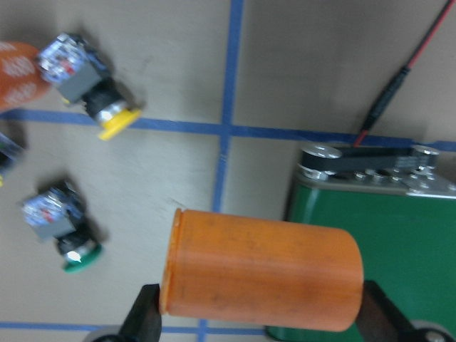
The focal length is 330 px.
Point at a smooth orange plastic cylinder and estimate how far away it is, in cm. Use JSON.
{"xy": [236, 268], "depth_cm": 13.5}
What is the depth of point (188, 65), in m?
0.27
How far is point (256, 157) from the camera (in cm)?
30.5
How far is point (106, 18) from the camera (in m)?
0.26
